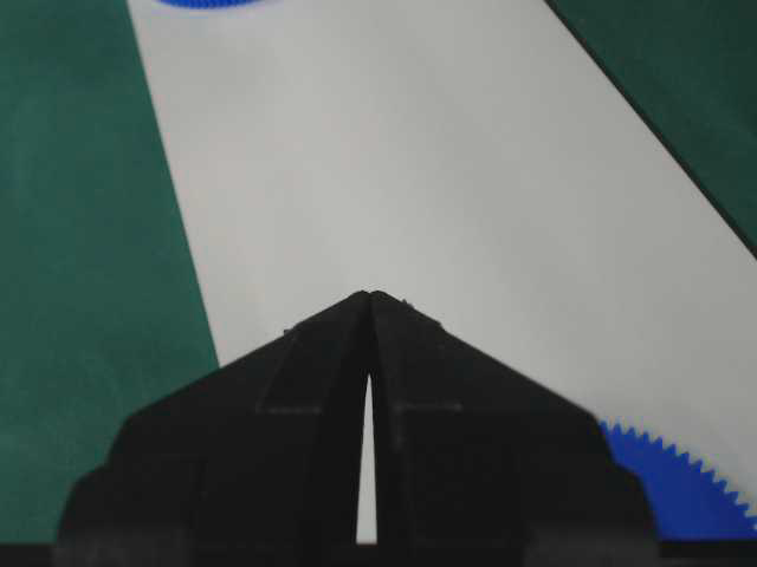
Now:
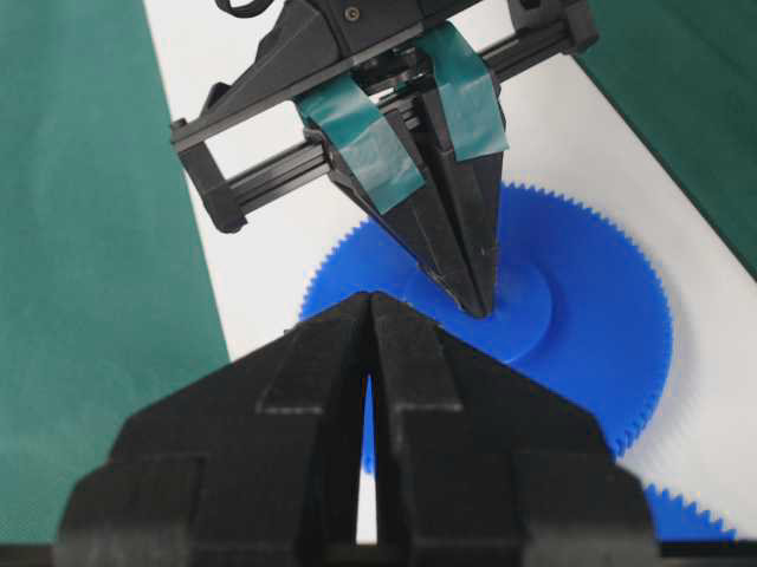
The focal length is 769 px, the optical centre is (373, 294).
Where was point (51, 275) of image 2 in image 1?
[30, 267]
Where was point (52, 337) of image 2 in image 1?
[32, 331]
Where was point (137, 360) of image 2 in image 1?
[120, 353]
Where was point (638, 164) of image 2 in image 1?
[630, 137]
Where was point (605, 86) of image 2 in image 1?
[595, 57]
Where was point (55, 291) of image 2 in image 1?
[34, 283]
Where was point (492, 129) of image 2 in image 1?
moved
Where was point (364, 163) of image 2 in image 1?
moved
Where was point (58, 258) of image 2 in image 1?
[36, 248]
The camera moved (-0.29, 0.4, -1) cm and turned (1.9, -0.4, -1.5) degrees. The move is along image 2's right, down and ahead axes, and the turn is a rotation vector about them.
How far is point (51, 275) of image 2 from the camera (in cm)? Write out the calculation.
Match in image 1: (30, 267)
Lens distortion: small
Corrected for the turn = (30, 267) rotated by (-1.9, 0.4, 1.5) degrees = (37, 284)
Parallax in x = 37 − 51 = -14 px
Pixels from centre = 37 − 373 = -336 px
Depth = (focal length × move right − pixels from centre × move ahead) / parallax = (769 × (-0.29) − (-336) × (-1)) / (-14) = (-223.01 − 336) / (-14) = -559.01 / (-14) = 39.9 cm
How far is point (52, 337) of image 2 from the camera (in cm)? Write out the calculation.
Match in image 1: (32, 331)
Lens distortion: small
Corrected for the turn = (32, 331) rotated by (-1.9, 0.4, 1.5) degrees = (37, 348)
Parallax in x = 37 − 52 = -15 px
Pixels from centre = 37 − 373 = -336 px
Depth = (focal length × move right − pixels from centre × move ahead) / parallax = (769 × (-0.29) − (-336) × (-1)) / (-15) = (-223.01 − 336) / (-15) = -559.01 / (-15) = 37.3 cm
